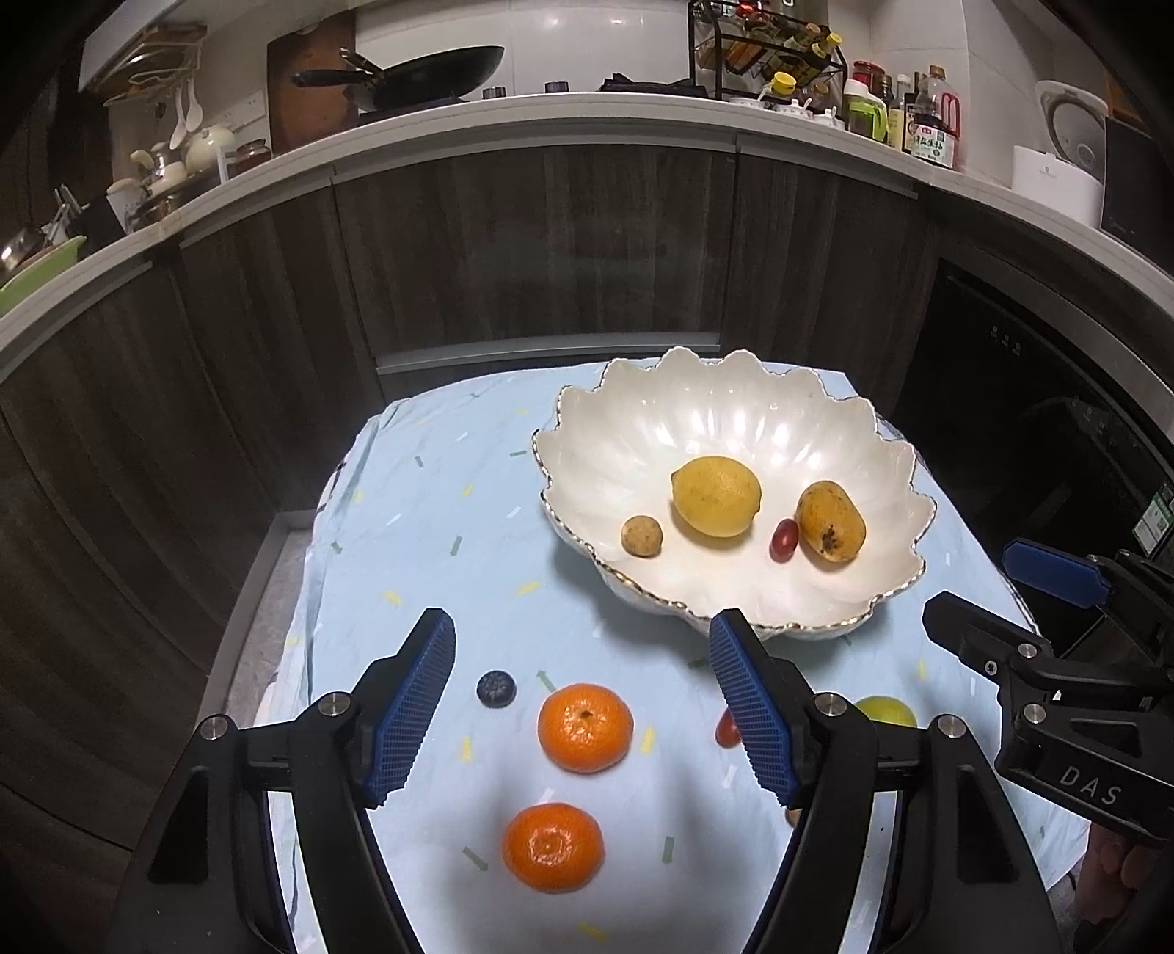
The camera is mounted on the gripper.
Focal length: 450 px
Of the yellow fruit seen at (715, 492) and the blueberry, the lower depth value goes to the blueberry.
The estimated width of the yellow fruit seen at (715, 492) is 58mm.
